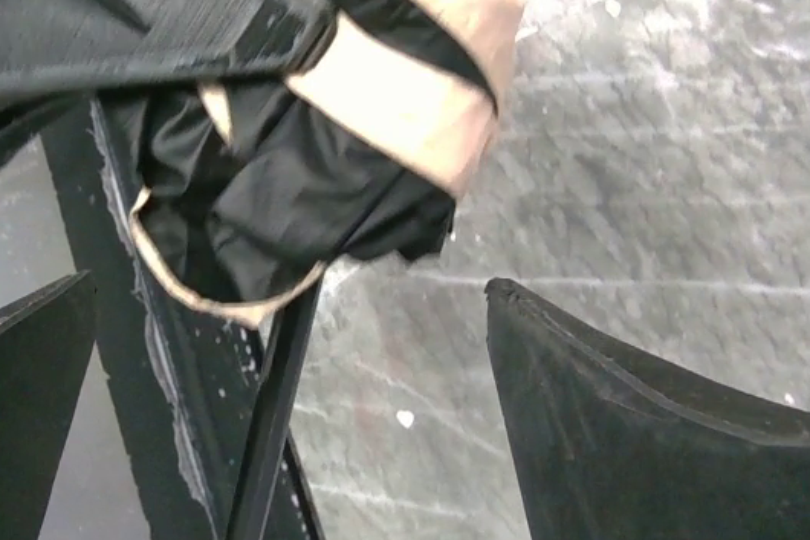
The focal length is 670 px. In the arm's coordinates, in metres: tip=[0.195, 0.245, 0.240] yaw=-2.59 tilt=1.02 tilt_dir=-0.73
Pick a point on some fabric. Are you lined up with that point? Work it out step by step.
Fabric: pixel (387, 28)
Going straight down, the gripper lands at: (287, 291)
Error right in the image ≈ 0.033 m
Error up in the image ≈ 0.046 m
Image right, in the arm's axes = (cos(yaw), sin(yaw)) = (cos(-2.59), sin(-2.59)) = (-0.852, -0.524)
Image up, in the arm's axes = (-sin(yaw), cos(yaw)) = (0.524, -0.852)
Move = error right × image right + error up × image up = 0.033 × (-0.852, -0.524) + 0.046 × (0.524, -0.852) = (-0.004, -0.056) m
Target = tip + move = (0.195, 0.245) + (-0.004, -0.056) = (0.191, 0.189) m
Length of the move = √((-0.004)² + (-0.056)²) = 0.056 m
Lined up (within 0.02 m)? 0.056 ≥ 0.02, so no
